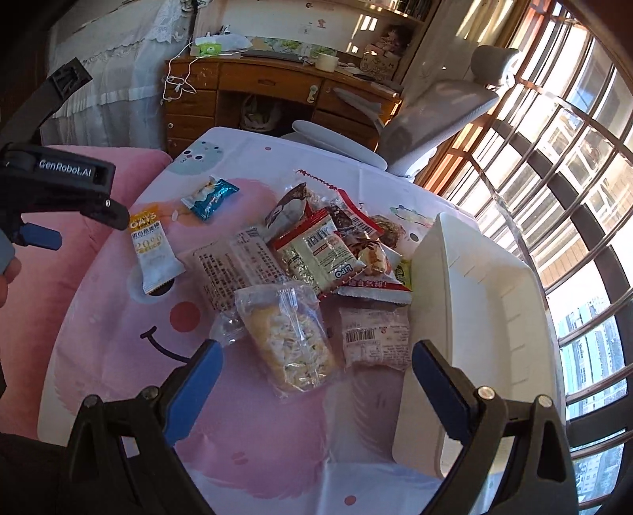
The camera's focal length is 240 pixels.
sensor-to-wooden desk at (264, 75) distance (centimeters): 78
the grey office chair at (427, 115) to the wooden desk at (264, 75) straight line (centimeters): 72
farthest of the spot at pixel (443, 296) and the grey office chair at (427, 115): grey office chair at (427, 115)
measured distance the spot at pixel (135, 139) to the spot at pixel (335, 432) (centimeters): 157
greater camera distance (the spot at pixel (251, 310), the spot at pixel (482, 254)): spot at pixel (482, 254)
